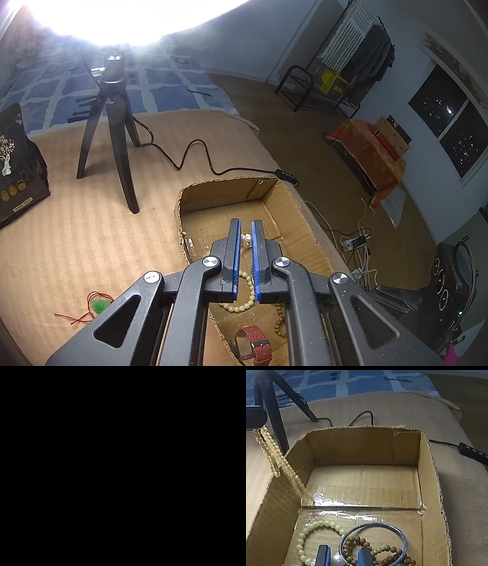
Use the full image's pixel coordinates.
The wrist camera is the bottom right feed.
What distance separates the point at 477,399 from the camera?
120.3 centimeters
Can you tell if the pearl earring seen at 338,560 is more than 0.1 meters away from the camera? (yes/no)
yes
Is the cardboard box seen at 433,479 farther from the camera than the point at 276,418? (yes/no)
no
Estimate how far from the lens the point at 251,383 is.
80.2 centimeters
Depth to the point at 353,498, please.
26.6 centimeters
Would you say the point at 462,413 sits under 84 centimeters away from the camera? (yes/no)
no
